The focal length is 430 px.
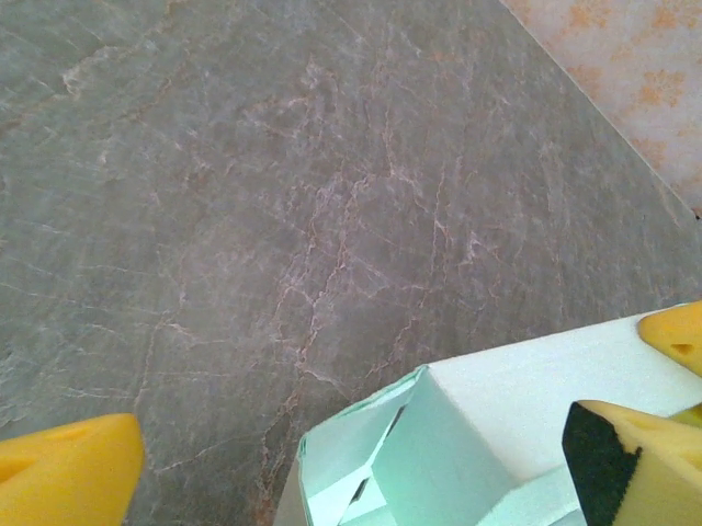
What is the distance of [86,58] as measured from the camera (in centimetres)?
20.5

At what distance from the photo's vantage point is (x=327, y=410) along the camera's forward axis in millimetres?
197

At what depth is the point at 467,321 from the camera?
26.6cm

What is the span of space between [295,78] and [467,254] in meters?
0.160

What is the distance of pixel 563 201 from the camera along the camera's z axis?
1.266 ft

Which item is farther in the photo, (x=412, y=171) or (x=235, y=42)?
(x=412, y=171)

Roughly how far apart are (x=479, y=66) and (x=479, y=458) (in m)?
0.393

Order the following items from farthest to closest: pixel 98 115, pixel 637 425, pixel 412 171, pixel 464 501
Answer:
pixel 412 171 → pixel 98 115 → pixel 464 501 → pixel 637 425

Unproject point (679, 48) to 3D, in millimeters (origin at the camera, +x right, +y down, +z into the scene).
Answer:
(406, -262, 521)

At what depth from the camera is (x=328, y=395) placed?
20.1 centimetres

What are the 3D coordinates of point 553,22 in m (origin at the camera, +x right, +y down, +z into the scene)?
(0.275, -0.320, 0.566)

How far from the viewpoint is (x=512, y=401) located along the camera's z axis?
12.0cm

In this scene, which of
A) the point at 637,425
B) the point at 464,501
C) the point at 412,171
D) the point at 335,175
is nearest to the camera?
the point at 637,425

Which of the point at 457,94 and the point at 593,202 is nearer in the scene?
the point at 457,94

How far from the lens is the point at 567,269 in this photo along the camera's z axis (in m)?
0.346

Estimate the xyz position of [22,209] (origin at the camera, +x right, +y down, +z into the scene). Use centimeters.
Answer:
(-12.6, -2.1, 16.6)

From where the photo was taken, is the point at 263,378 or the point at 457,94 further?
the point at 457,94

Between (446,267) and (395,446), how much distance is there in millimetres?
158

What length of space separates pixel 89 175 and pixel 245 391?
11.4 centimetres

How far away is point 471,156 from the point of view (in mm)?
338

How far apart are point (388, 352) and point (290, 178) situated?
109 mm

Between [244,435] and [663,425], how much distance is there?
14.6cm

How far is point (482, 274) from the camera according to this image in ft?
0.949
